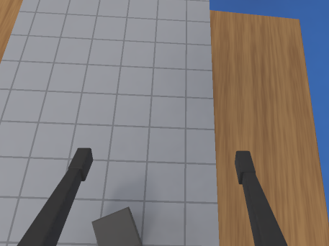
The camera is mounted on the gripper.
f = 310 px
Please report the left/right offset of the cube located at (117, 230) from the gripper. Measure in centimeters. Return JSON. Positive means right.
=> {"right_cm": -4.2}
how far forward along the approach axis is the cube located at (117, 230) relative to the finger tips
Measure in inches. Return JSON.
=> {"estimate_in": 1.3}
